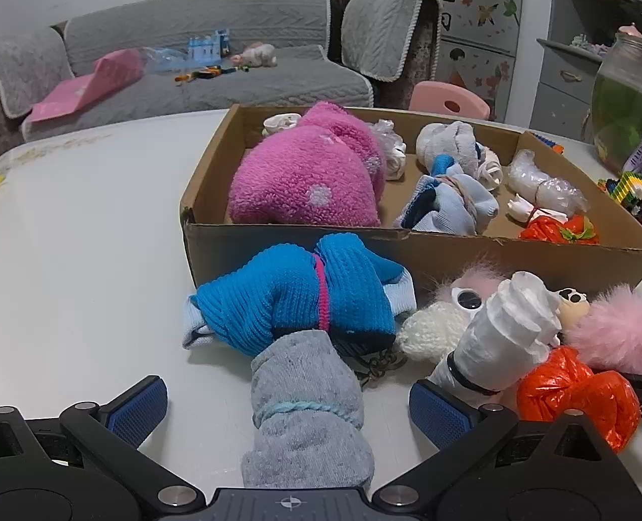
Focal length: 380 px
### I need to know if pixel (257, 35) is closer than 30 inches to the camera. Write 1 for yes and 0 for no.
0

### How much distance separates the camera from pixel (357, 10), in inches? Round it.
The depth is 46 inches.

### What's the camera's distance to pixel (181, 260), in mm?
Depth: 225 millimetres.

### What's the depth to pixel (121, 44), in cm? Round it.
Around 125 centimetres.

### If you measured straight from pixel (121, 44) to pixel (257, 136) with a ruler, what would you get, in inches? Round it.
56 inches or so.

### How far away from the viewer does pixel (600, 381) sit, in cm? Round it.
11 centimetres from the camera.

